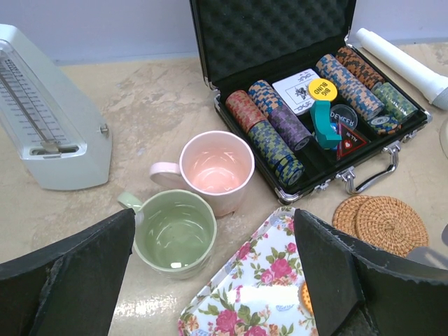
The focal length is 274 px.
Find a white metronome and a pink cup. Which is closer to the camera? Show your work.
White metronome: at (50, 126), depth ≈ 31.1 cm
Pink cup: at (215, 168), depth ≈ 40.1 cm
Comparison: 31.1 < 40.1
Closer to the camera: white metronome
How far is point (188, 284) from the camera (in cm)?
33.7
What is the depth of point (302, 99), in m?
0.453
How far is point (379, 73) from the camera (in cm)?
47.9
